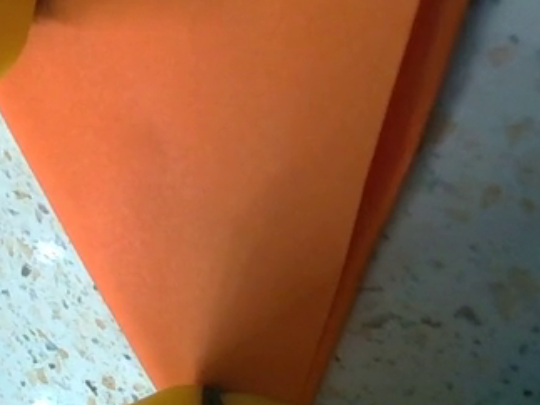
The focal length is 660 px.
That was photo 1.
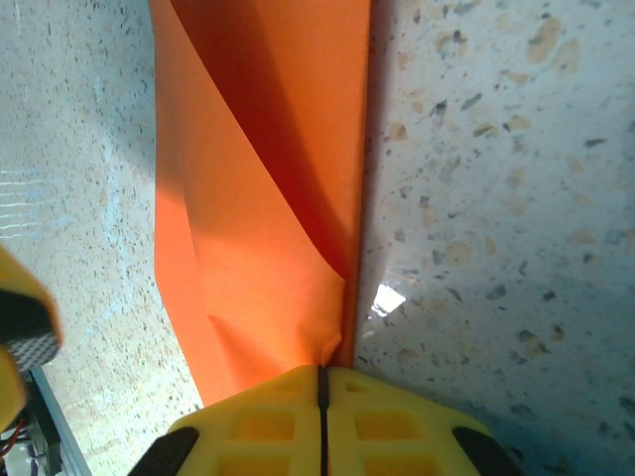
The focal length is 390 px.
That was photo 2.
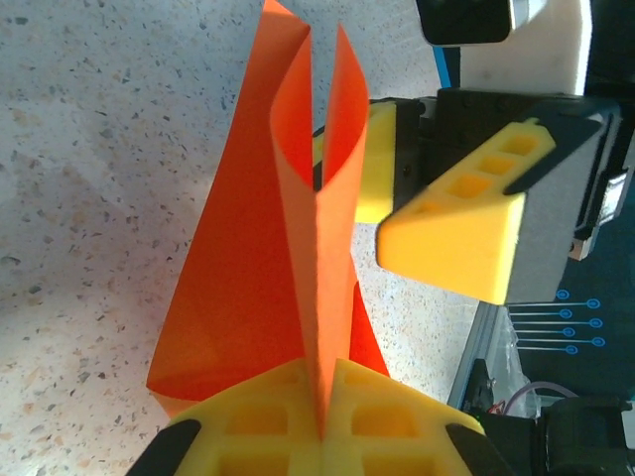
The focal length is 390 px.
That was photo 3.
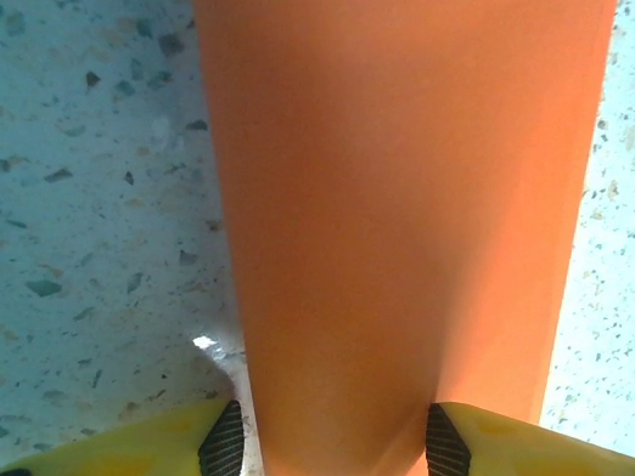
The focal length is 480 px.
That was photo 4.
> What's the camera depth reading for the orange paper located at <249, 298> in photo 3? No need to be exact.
About 12 cm.
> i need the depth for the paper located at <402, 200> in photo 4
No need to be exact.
Close to 9 cm.
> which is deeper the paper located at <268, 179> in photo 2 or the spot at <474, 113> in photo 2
That's the paper located at <268, 179> in photo 2.
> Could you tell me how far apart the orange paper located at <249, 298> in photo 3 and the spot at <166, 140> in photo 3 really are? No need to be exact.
It comes to 8 cm.
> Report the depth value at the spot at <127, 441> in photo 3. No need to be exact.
13 cm, roughly.
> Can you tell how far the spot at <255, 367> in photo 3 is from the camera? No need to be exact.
Close to 12 cm.
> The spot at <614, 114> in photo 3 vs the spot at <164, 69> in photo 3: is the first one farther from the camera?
no
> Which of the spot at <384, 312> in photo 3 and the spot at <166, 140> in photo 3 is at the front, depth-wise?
The closer one is the spot at <166, 140> in photo 3.
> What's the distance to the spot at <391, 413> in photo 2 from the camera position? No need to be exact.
The depth is 7 cm.
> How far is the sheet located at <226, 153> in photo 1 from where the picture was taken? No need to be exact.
Approximately 7 cm.
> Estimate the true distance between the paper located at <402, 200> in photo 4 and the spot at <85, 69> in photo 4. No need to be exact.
Looks like 5 cm.
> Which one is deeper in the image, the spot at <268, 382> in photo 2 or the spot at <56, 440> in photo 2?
The spot at <56, 440> in photo 2 sits farther back.
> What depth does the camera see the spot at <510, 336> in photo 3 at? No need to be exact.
Roughly 67 cm.
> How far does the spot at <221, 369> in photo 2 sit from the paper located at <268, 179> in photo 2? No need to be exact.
Around 7 cm.
